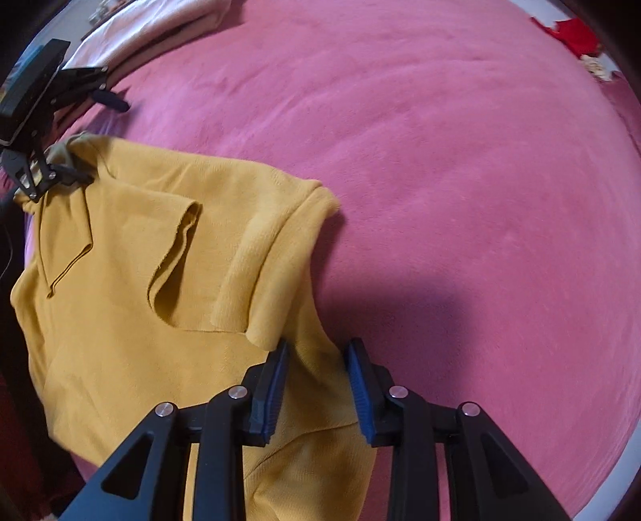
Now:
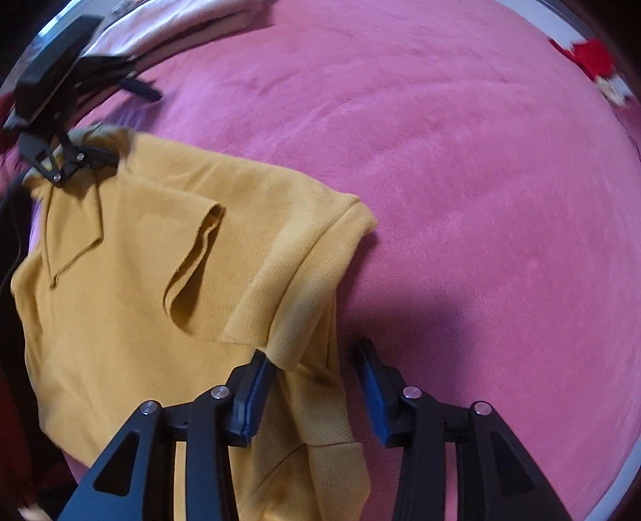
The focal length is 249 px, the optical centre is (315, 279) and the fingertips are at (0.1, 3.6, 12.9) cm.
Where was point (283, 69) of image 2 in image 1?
[252, 66]
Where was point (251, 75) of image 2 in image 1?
[221, 75]
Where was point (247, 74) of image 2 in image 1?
[218, 75]
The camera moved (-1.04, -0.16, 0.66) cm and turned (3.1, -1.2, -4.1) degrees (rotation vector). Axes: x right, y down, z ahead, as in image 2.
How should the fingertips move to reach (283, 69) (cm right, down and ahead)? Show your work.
Match in image 1: (252, 66)
Lens distortion: too large to triangulate
Depth ≈ 13.5 cm
Right of the camera ≈ -2.4 cm
Down from the camera ≈ -15.8 cm
From the fingertips = (right, down, depth) − fingertips = (-2.4, -15.8, 13.5) − (0.1, 3.6, 12.9) = (-2.5, -19.4, 0.6) cm
Between the fingers? no
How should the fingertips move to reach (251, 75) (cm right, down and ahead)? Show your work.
Match in image 1: (221, 75)
Lens distortion: too large to triangulate
Depth ≈ 13.9 cm
Right of the camera ≈ -5.0 cm
Down from the camera ≈ -15.9 cm
From the fingertips = (right, down, depth) − fingertips = (-5.0, -15.9, 13.9) − (0.1, 3.6, 12.9) = (-5.1, -19.5, 1.0) cm
Between the fingers? no
